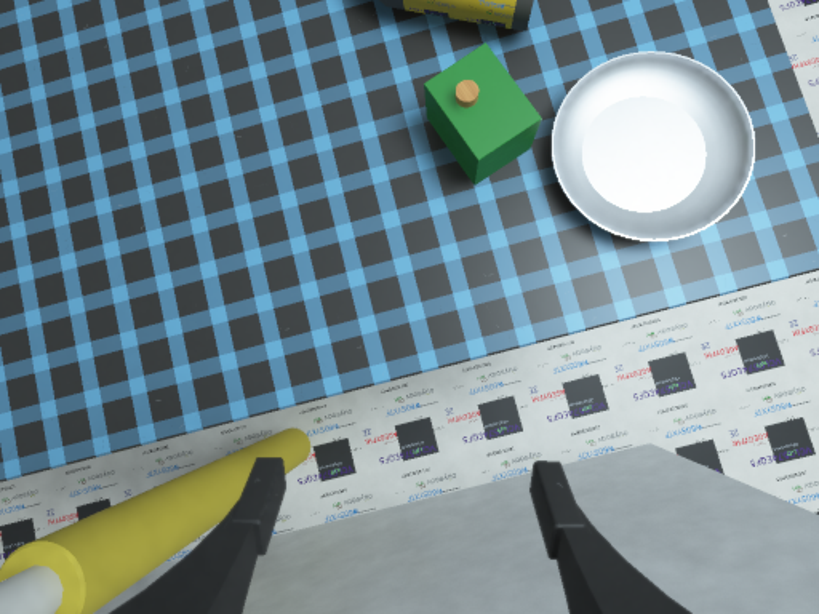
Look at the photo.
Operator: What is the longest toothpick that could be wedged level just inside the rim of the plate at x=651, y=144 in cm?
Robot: 17.6
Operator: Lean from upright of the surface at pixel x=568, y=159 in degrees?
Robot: 66
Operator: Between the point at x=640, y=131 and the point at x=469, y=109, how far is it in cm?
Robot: 17.6
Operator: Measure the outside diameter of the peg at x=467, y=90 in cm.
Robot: 1.9
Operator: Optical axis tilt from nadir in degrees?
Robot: 7
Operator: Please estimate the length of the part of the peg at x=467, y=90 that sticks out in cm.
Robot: 1.0
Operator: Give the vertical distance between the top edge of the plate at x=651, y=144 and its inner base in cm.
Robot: 2.0
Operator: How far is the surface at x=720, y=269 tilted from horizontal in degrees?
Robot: 0
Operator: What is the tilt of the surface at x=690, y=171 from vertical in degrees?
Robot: 90
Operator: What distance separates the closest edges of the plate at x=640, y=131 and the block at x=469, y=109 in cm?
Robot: 1.6
